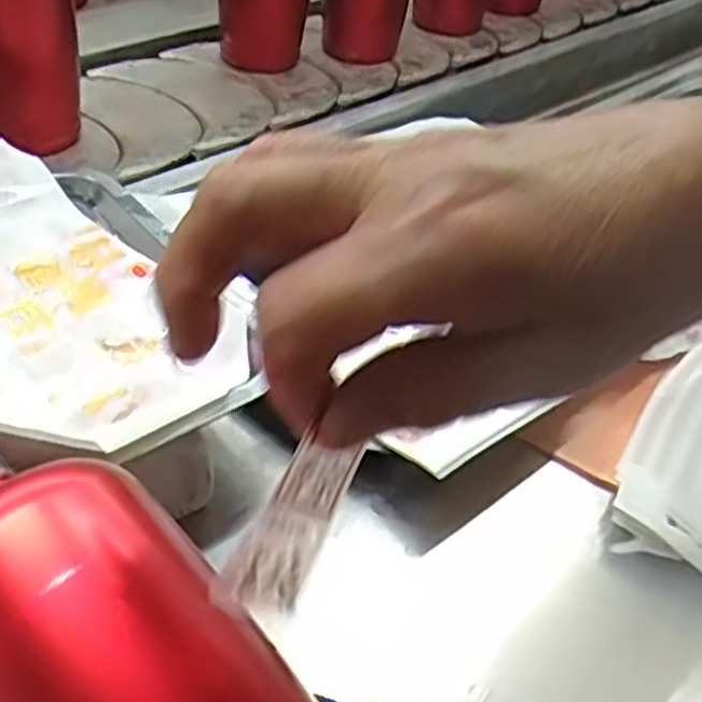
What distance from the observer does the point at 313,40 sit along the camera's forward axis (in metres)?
0.833

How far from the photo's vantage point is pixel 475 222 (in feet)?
0.526

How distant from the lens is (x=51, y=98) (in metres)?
0.597

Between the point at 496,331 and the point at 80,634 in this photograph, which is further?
the point at 80,634

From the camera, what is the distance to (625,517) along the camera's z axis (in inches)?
15.94

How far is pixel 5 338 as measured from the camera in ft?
1.376

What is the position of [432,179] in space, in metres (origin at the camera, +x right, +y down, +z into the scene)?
(0.017, -0.035, 0.167)

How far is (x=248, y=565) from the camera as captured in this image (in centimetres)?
20.0

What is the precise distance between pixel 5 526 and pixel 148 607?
49 millimetres

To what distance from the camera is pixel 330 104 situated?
72.1 centimetres

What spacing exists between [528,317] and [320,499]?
78mm

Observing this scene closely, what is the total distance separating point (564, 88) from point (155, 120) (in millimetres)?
522

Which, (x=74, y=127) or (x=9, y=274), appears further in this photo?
(x=74, y=127)

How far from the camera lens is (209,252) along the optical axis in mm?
186

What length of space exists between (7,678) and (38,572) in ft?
0.094

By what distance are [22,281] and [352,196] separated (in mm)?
340

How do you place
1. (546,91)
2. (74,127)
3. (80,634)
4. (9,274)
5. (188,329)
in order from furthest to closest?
1. (546,91)
2. (74,127)
3. (9,274)
4. (80,634)
5. (188,329)

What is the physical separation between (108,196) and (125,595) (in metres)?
0.342

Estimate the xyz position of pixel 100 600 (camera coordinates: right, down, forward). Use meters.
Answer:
(-0.071, 0.070, 0.231)

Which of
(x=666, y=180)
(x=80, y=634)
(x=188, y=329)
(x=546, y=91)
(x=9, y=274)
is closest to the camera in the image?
(x=666, y=180)

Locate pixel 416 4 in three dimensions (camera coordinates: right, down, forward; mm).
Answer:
(78, -408, 939)

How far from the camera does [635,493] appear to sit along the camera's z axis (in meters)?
0.407

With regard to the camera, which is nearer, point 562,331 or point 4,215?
point 562,331
